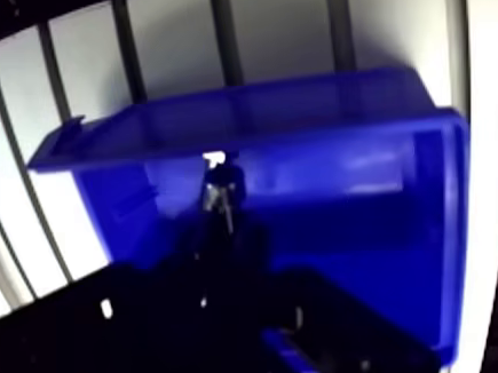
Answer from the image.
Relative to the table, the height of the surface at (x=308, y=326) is 105 mm.
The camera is 188 mm above the table.
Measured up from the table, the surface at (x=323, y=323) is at 108 mm.
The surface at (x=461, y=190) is 75 mm above the table.
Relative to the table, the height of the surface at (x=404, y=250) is 19 mm.
